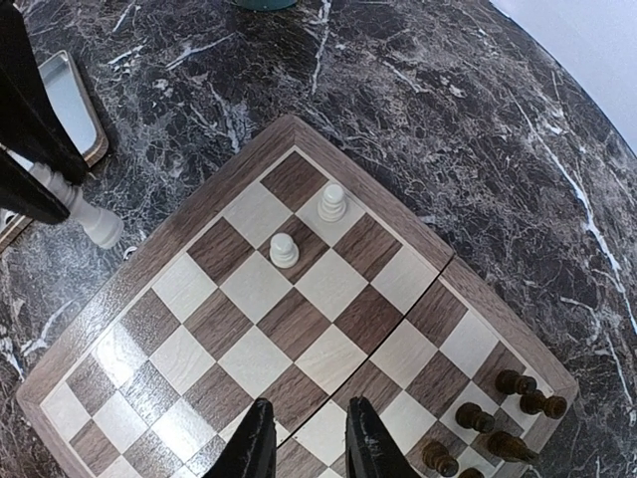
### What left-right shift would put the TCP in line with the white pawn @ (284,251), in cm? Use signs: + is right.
-1.3

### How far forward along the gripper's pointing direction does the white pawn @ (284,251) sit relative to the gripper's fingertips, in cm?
8.7

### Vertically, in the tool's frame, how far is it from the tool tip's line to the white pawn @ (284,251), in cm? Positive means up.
0.9

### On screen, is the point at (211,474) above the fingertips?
no

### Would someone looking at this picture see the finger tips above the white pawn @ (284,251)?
no

